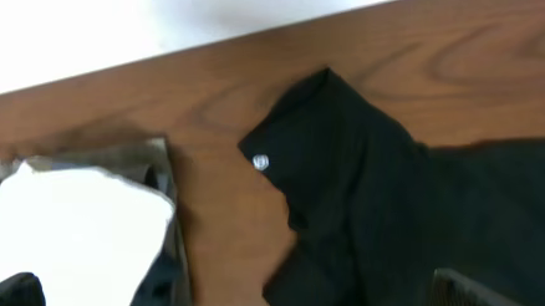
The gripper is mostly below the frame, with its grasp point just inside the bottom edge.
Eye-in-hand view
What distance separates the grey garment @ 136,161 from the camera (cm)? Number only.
48.5
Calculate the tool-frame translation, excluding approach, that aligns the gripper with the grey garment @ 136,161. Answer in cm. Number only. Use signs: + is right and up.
-11.7, -15.5
